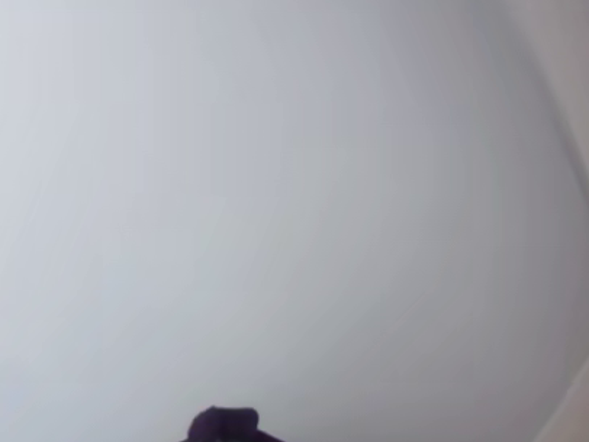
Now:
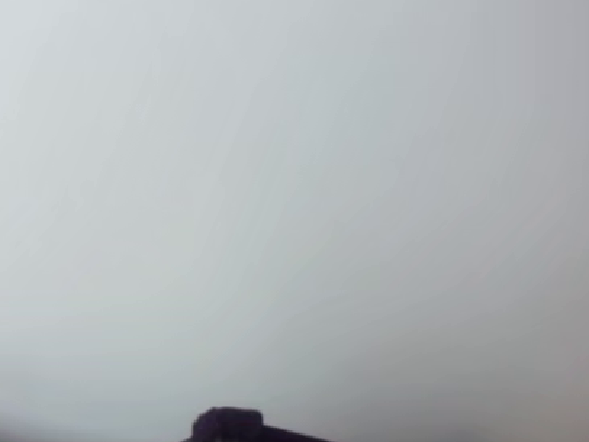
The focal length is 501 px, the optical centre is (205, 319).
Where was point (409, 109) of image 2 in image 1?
[155, 378]
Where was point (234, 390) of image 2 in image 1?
out of view
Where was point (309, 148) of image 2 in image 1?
[62, 392]
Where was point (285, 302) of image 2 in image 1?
out of view
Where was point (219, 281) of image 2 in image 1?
out of view
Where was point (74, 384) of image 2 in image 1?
out of view
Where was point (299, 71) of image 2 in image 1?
[68, 337]
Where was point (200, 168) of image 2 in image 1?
out of view
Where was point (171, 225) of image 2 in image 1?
out of view
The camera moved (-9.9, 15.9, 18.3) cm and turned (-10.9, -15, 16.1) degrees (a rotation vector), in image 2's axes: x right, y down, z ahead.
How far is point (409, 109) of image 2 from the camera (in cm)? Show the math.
Match in image 1: (155, 378)
Lens distortion: too large to triangulate
Estimated depth ≈ 44.2 cm
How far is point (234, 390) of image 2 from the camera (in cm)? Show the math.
Match in image 1: out of view, so can't triangulate
Estimated depth ≈ 54.7 cm
